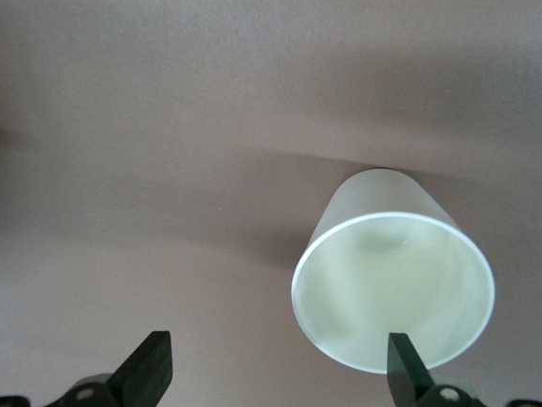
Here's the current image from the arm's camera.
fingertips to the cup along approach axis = 0.9 centimeters
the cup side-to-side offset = 7.5 centimeters to the right
